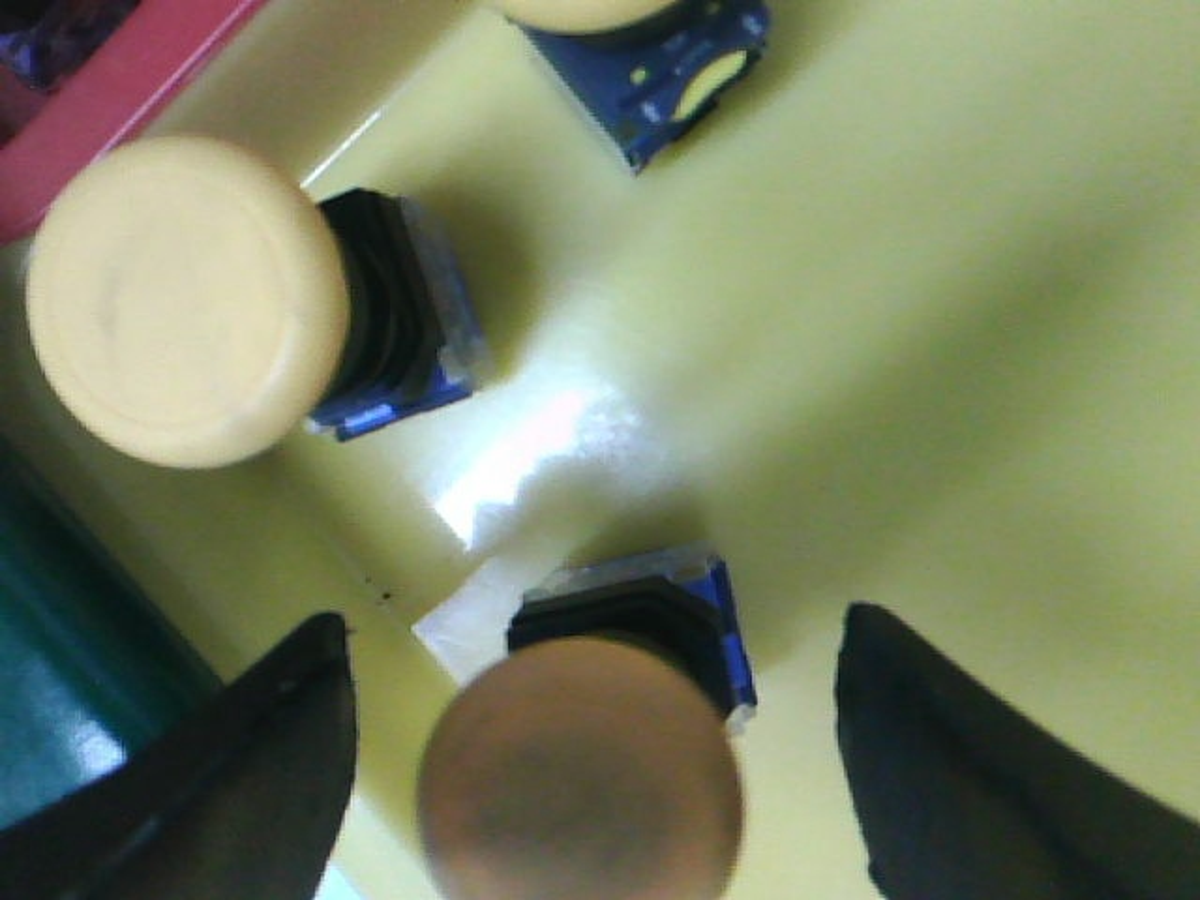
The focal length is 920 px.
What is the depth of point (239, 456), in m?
0.112
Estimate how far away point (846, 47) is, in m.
0.170
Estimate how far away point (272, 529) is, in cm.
17.9
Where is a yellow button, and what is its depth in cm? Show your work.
Position in the image: (190, 304)
Edge pixels: (188, 137), (188, 465)
Size in pixels = 465 - 137 = 328 px
Actual size ≈ 3.9 cm
Depth = focal length × actual size / size in pixels = 920 × 3.9 / 328 = 10.9 cm
